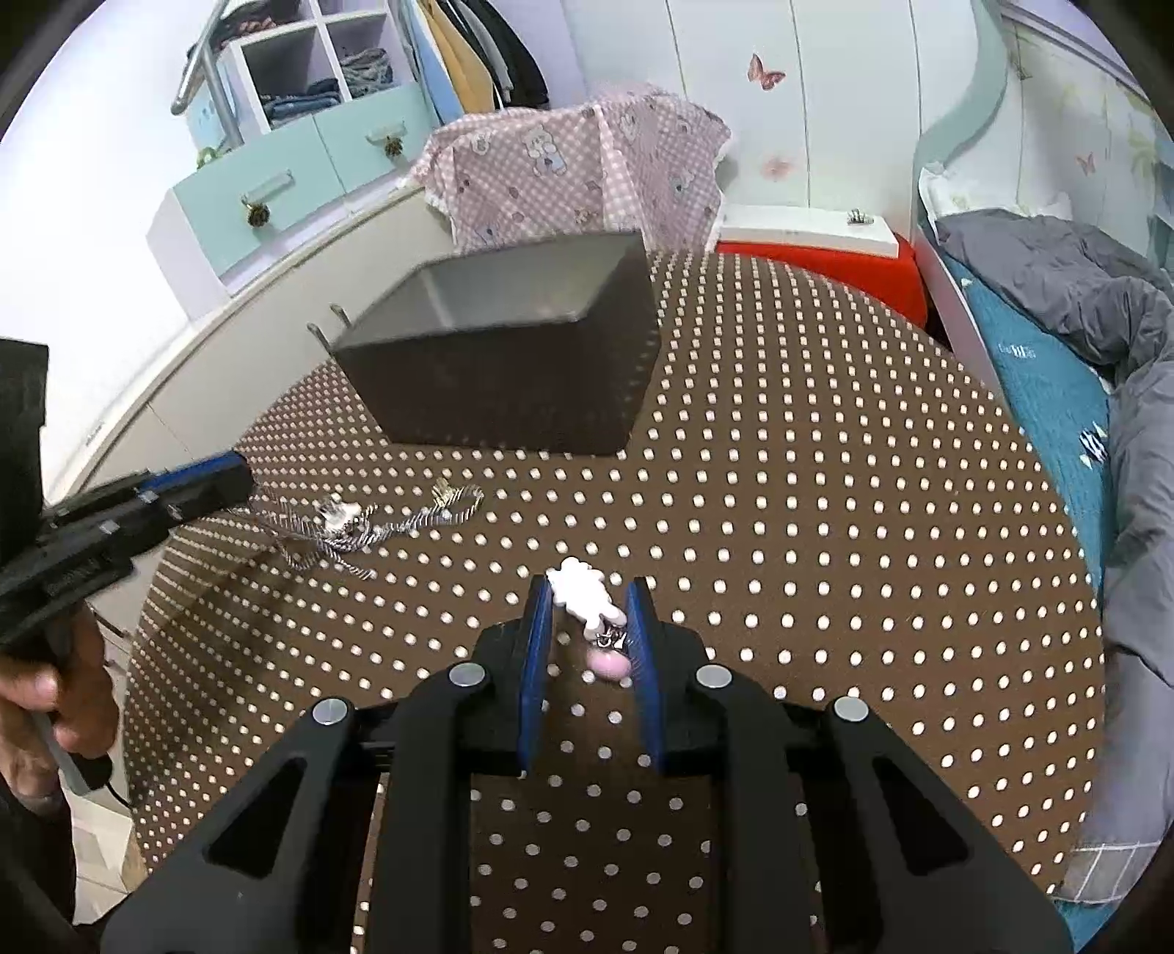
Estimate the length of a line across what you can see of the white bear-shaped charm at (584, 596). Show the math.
Actual size ≈ 1.3 cm
Endpoints: (565, 607), (605, 586)
Size in the image = √((605 − 565)² + (607 − 586)²) = 45 px
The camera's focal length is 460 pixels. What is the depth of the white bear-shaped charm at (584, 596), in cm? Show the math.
Depth = focal length × actual size / size in the image = 460 × 1.3 / 45 = 13.3 cm
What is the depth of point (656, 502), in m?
0.173
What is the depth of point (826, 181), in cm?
109.9
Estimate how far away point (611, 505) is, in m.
0.177
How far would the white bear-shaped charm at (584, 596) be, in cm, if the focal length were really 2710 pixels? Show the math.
Depth = focal length × actual size / size in the image = 2710 × 1.3 / 45 = 78.3 cm
